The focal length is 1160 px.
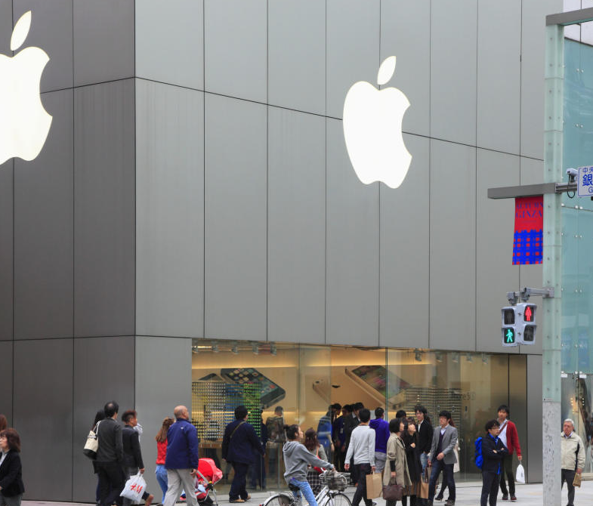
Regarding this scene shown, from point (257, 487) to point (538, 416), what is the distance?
948cm

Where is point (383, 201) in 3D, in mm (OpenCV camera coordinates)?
(1906, -1136, 25377)

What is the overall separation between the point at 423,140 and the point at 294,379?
6.54 metres

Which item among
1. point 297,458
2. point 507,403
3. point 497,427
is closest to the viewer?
point 297,458

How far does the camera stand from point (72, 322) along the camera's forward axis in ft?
71.5

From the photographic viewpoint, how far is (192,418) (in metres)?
21.6

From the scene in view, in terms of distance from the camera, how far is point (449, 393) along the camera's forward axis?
88.6 feet

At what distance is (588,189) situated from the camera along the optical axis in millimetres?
19366

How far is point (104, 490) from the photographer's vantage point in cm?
1823

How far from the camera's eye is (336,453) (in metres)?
24.4

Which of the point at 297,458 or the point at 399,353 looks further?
the point at 399,353

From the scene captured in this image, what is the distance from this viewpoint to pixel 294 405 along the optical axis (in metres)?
23.4

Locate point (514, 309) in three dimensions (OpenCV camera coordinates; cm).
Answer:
(356, 92, 1894)

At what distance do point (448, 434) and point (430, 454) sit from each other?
665 millimetres

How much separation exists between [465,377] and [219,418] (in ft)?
25.2

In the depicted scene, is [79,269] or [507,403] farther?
[507,403]

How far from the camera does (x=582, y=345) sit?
30.1 m

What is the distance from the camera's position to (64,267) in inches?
864

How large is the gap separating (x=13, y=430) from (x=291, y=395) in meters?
9.89

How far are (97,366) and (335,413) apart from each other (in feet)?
18.7

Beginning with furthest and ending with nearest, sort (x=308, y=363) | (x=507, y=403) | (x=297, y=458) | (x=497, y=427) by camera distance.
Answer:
(x=507, y=403) → (x=308, y=363) → (x=497, y=427) → (x=297, y=458)

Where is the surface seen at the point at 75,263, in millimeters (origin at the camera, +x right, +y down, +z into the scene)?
(-4171, 206, 21773)

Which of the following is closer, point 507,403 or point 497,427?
point 497,427
